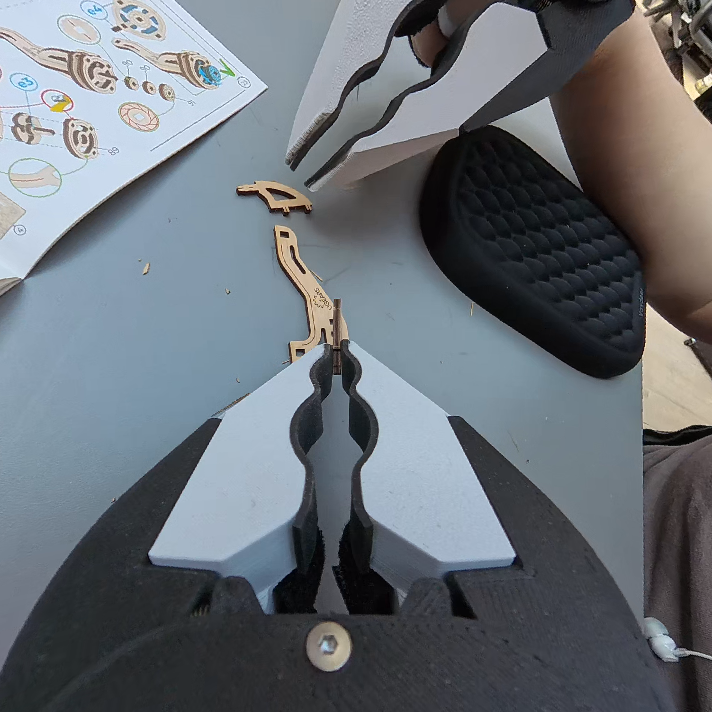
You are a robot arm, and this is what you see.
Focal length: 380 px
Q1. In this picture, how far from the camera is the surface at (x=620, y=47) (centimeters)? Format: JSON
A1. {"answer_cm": 24.2}

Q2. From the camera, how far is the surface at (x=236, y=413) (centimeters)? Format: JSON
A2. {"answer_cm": 9.6}

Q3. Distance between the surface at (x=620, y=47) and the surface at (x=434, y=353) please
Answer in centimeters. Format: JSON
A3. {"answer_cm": 21.3}

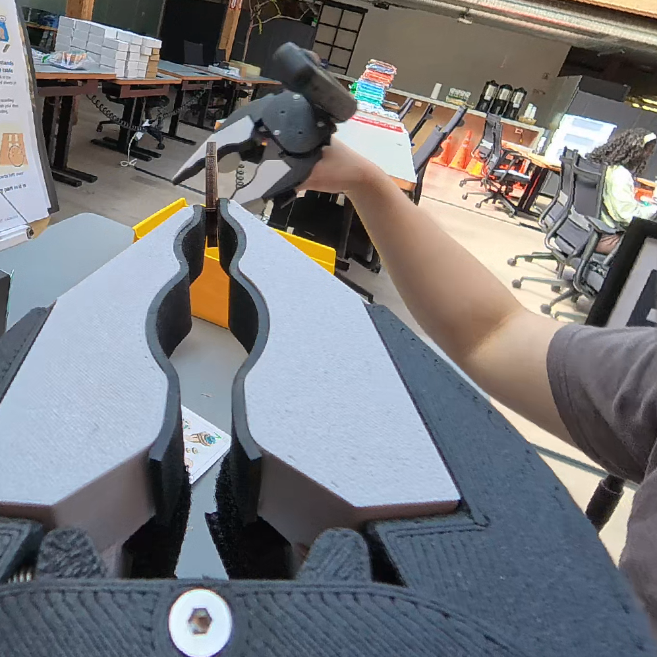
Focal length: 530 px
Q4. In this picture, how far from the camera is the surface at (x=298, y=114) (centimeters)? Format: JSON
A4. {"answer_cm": 49.6}

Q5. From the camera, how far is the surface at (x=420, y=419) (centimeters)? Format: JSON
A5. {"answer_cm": 8.2}

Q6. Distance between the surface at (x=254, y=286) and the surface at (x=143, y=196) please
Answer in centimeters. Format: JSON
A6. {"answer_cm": 370.1}

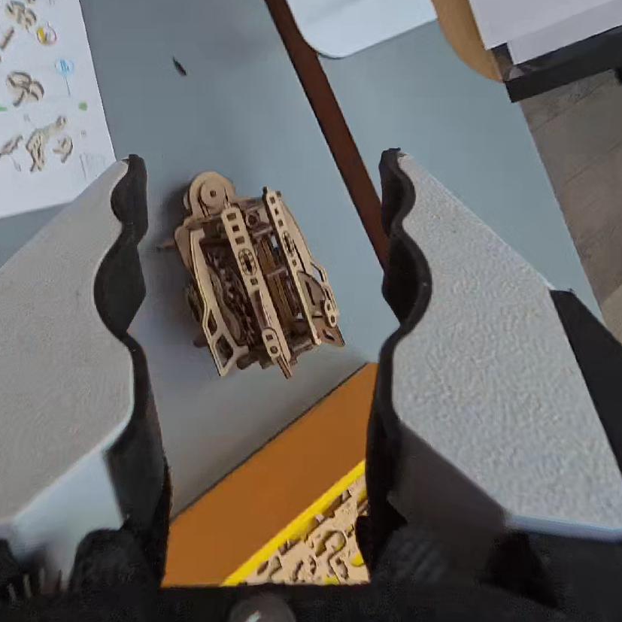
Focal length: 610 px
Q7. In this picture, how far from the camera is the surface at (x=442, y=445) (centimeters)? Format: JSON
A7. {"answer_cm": 7.4}

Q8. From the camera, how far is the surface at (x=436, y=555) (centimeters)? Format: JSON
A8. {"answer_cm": 7.0}

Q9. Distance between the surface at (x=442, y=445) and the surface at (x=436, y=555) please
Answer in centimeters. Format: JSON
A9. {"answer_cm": 1.1}

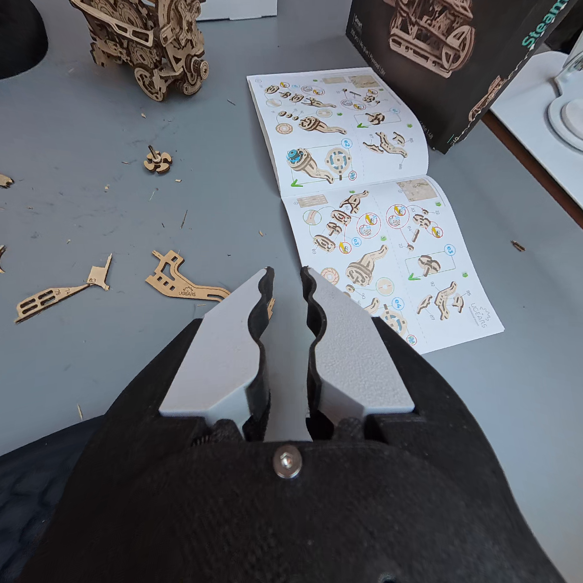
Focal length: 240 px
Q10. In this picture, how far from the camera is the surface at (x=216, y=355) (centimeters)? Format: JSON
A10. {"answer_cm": 7.9}

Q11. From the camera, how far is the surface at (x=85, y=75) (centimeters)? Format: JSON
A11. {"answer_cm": 23.7}

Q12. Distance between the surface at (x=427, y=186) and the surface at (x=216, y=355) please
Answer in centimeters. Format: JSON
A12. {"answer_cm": 23.2}

